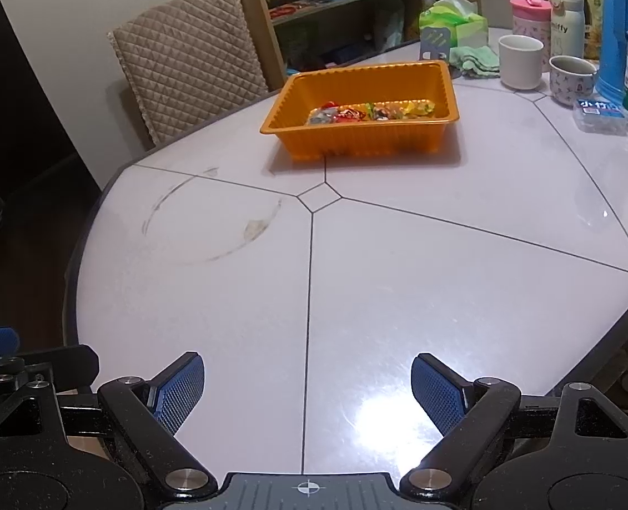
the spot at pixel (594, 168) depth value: 0.477 meters
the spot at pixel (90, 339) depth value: 0.463 meters
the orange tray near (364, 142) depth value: 0.568 meters
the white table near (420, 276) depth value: 0.425 meters
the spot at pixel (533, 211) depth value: 0.451 meters
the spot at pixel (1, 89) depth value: 2.069 meters
